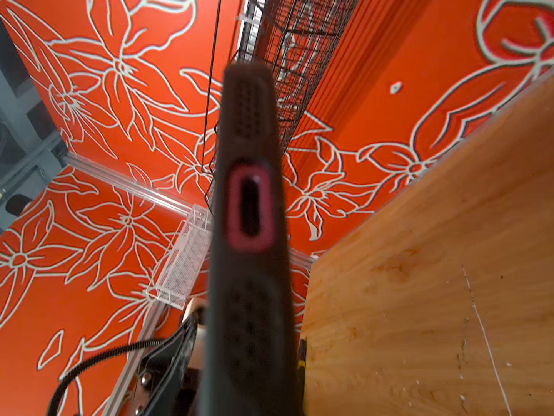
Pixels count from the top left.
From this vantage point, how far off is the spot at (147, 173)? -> 81.1 cm.
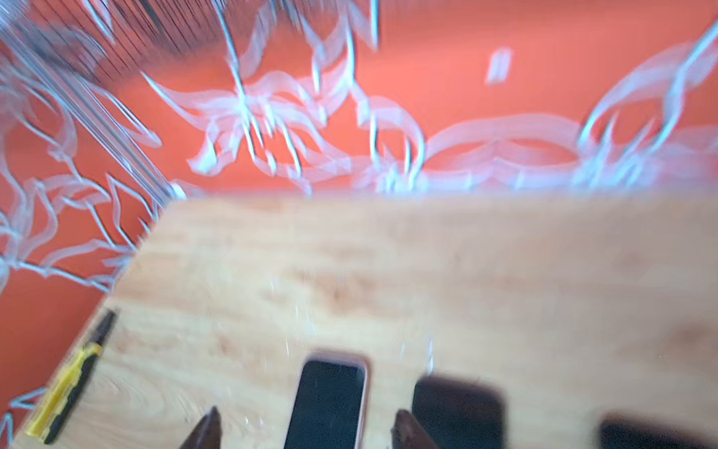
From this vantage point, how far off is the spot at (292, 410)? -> 34.0 cm.
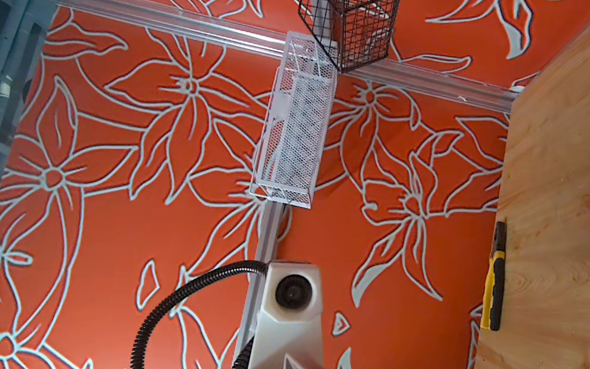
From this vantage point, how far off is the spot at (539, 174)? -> 56.4 cm.
